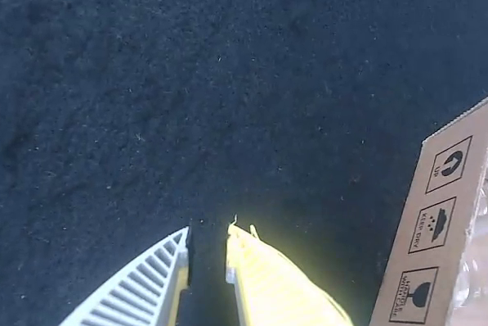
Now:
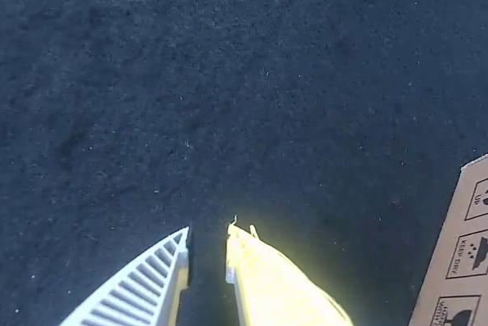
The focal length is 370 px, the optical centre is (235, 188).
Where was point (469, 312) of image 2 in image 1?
[428, 284]
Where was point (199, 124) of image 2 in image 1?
[150, 116]
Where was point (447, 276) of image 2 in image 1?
[409, 250]
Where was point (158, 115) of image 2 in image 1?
[107, 110]
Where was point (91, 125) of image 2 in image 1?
[35, 125]
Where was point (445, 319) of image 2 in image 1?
[408, 294]
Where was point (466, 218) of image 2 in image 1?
[426, 191]
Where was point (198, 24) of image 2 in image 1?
[144, 14]
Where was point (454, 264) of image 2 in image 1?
[416, 237]
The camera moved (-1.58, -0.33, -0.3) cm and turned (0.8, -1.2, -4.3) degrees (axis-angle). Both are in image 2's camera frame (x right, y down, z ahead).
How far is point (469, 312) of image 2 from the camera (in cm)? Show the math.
Match in image 1: (428, 284)
Lens distortion: small
With the camera's turn undone = (428, 284) rotated by (-0.8, 1.2, 4.3) degrees = (431, 305)
Disparity in x = 431 - 469 = -38 px
Pixels from centre = 431 - 235 = 196 px
Depth = (focal length · move right - pixels from centre · move ahead) / disparity = (370 · (-1.58) - 196 · (-0.3)) / (-38) = (-584.6 - (-58.8)) / (-38) = -525.8 / (-38) = 13.8 cm
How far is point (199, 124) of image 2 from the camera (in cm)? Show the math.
Match in image 1: (150, 116)
Lens distortion: small
With the camera's turn undone = (150, 116) rotated by (-0.8, 1.2, 4.3) degrees = (164, 116)
Disparity in x = 164 - 199 = -35 px
Pixels from centre = 164 - 235 = -71 px
Depth = (focal length · move right - pixels from centre · move ahead) / disparity = (370 · (-1.58) - (-71) · (-0.3)) / (-35) = (-584.6 - 21.3) / (-35) = -605.9 / (-35) = 17.3 cm
